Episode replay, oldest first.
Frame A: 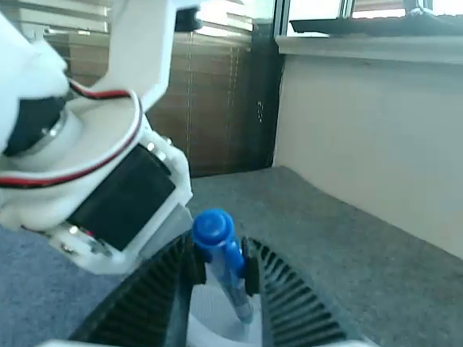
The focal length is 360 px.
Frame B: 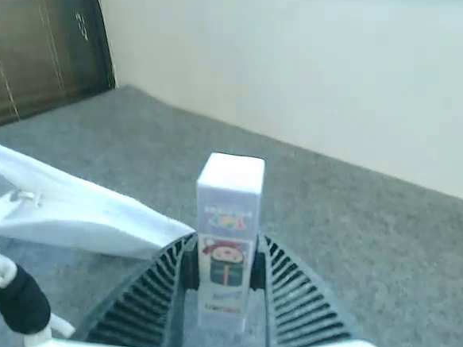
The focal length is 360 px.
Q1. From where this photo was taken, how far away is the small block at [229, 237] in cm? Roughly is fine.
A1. 11 centimeters

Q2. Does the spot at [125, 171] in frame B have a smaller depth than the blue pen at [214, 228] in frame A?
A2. nope

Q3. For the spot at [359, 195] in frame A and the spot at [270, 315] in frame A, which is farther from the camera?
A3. the spot at [359, 195] in frame A

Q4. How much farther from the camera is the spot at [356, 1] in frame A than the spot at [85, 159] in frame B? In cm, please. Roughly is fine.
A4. 23 centimeters

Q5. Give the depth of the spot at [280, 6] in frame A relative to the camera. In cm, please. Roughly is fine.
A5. 64 centimeters

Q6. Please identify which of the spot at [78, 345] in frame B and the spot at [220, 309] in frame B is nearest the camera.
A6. the spot at [78, 345] in frame B

